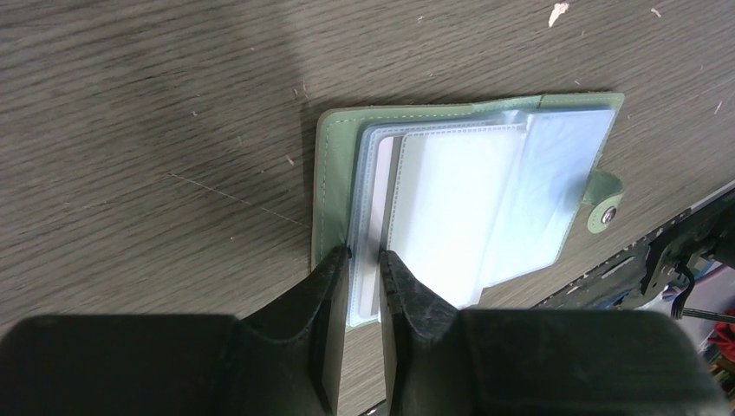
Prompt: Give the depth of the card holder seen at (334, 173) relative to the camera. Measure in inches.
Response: Approx. 5.1 inches.

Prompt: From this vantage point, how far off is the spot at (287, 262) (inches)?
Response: Approx. 5.6 inches.

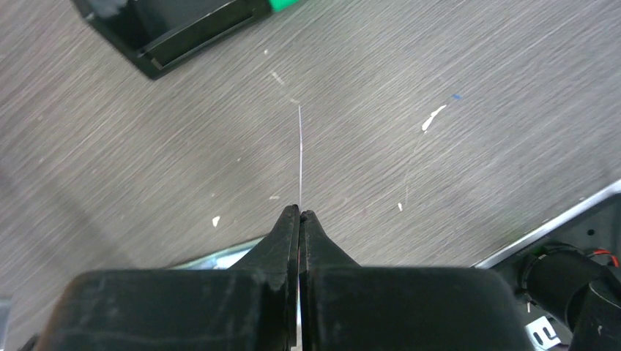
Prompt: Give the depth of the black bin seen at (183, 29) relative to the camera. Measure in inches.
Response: Approx. 9.7 inches.

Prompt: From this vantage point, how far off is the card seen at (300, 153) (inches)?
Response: Approx. 12.0 inches.

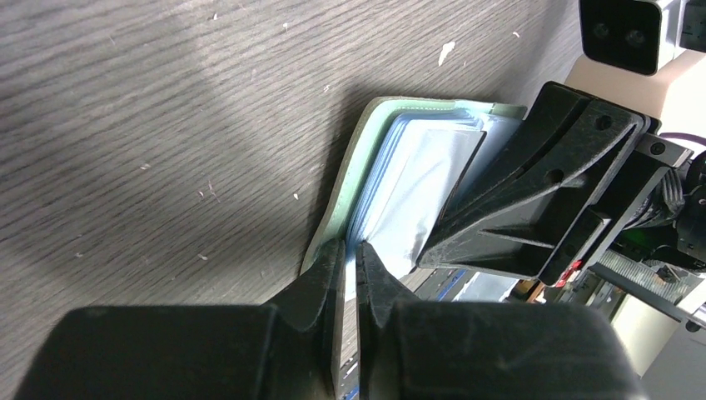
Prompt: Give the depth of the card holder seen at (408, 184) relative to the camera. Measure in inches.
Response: Approx. 5.6 inches.

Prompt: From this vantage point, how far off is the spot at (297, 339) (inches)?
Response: Approx. 1.7 inches.

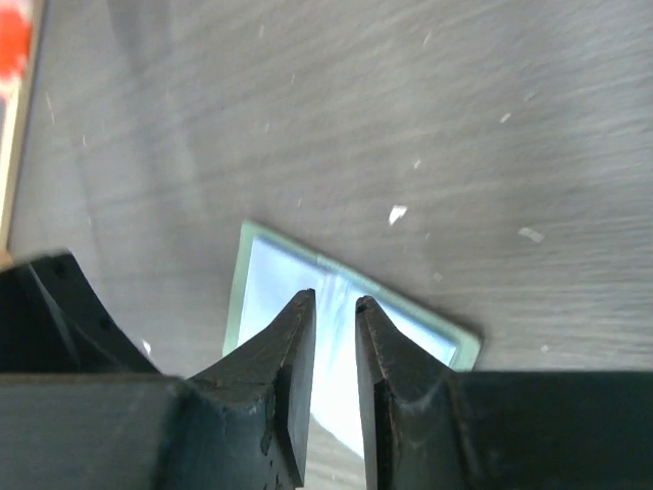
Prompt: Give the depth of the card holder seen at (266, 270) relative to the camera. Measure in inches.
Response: Approx. 11.2 inches.

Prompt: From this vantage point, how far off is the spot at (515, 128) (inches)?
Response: Approx. 7.1 inches.

